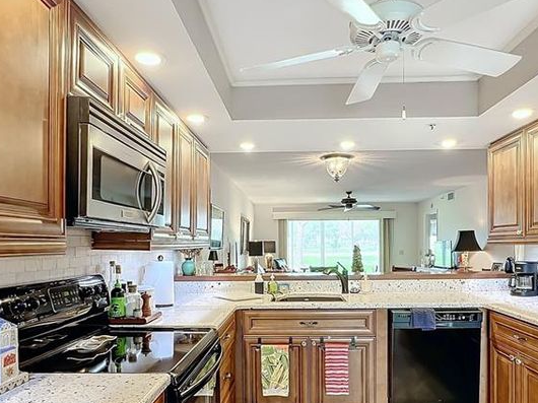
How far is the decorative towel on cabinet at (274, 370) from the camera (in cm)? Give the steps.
Endpoints: (274, 344), (274, 397)
Actual size ≈ 37.1 cm
Apparent size = 397 - 344 = 53 px
Focal length ≈ 430 px
Distance from the camera = focal length * actual size / apparent size = 430 * 37.1 / 53 = 301.0 cm
